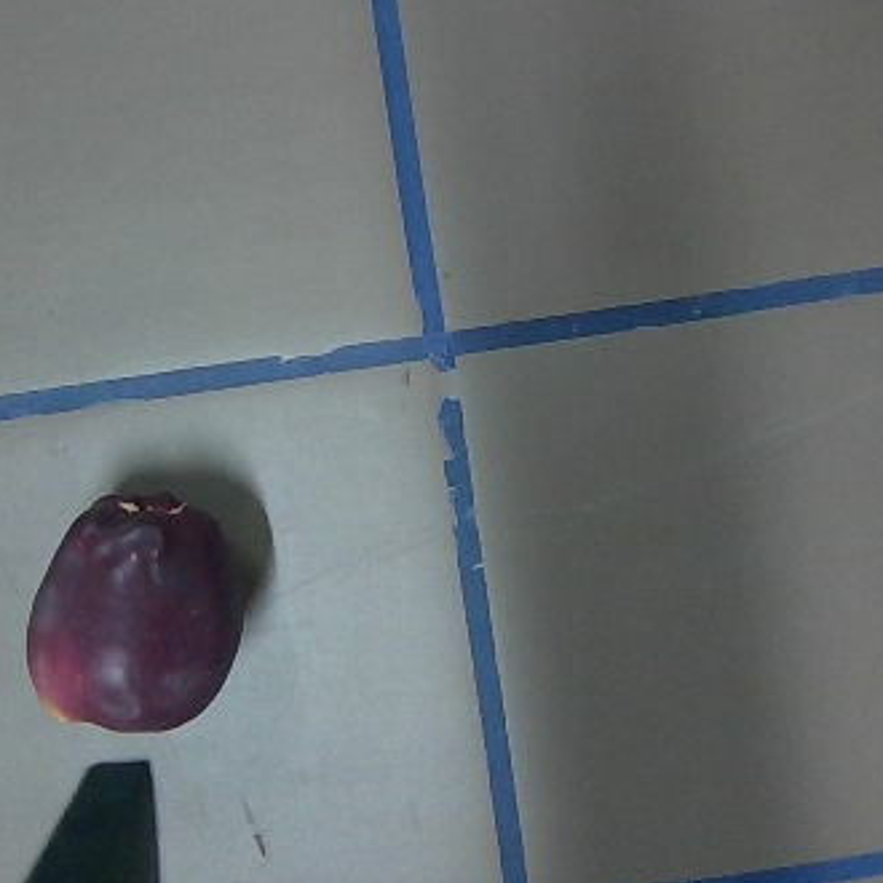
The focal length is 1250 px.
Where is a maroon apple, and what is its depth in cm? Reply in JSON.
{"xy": [135, 632], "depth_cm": 44.3}
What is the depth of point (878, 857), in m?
0.510
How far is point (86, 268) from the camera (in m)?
0.485
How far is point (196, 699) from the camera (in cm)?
45.4
